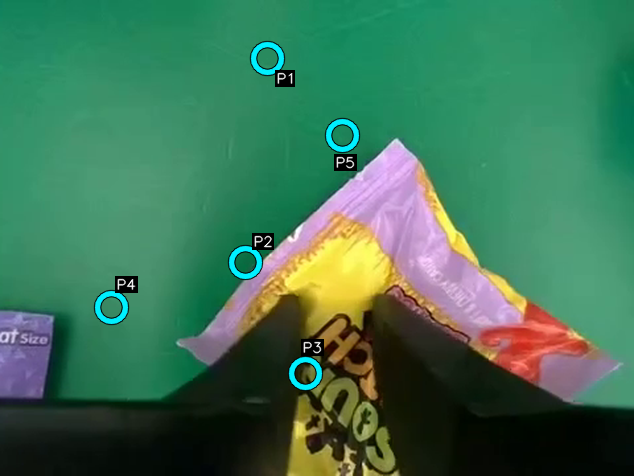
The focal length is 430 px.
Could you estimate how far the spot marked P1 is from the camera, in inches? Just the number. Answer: 4.1
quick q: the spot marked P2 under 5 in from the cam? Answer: yes
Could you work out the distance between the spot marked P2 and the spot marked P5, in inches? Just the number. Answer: 1.5
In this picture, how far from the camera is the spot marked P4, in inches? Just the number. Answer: 3.7
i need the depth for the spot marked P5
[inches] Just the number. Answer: 4.2
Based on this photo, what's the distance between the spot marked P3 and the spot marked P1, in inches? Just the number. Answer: 2.9
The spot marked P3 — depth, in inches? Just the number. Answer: 3.7
